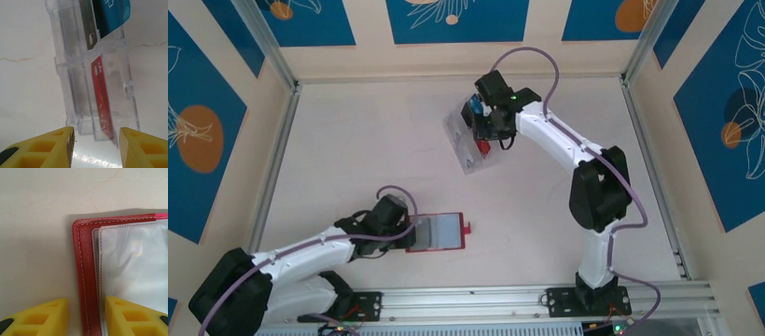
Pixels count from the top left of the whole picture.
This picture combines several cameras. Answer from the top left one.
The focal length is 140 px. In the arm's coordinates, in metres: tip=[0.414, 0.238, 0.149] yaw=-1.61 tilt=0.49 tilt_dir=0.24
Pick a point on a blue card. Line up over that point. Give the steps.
Blue card: at (111, 14)
Spot straight below the gripper: (107, 104)
Offset right in the picture ≈ 0.008 m
Offset up in the picture ≈ 0.098 m
Picture right, in the arm's axes = (cos(yaw), sin(yaw)) = (cos(-1.61), sin(-1.61)) = (-0.039, -0.999)
Picture up, in the arm's axes = (-sin(yaw), cos(yaw)) = (0.999, -0.039)
Move = offset right × picture right + offset up × picture up = 0.008 × (-0.039, -0.999) + 0.098 × (0.999, -0.039) = (0.098, -0.012) m
Goal = tip + move = (0.414, 0.238) + (0.098, -0.012) = (0.512, 0.226) m
Length of the move = √(0.098² + (-0.012)²) = 0.099 m
Lined up before moving (within 0.02 m)? 0.099 ≥ 0.02, so no
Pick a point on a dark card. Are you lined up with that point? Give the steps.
Dark card: at (87, 24)
Spot straight below the gripper: (107, 104)
Offset right in the picture ≈ -0.020 m
Offset up in the picture ≈ 0.101 m
Picture right, in the arm's axes = (cos(yaw), sin(yaw)) = (cos(-1.61), sin(-1.61)) = (-0.039, -0.999)
Picture up, in the arm's axes = (-sin(yaw), cos(yaw)) = (0.999, -0.039)
Move = offset right × picture right + offset up × picture up = -0.020 × (-0.039, -0.999) + 0.101 × (0.999, -0.039) = (0.102, 0.016) m
Goal = tip + move = (0.414, 0.238) + (0.102, 0.016) = (0.516, 0.254) m
Length of the move = √(0.102² + 0.016²) = 0.103 m
Lined up (within 0.02 m)? 0.103 ≥ 0.02, so no
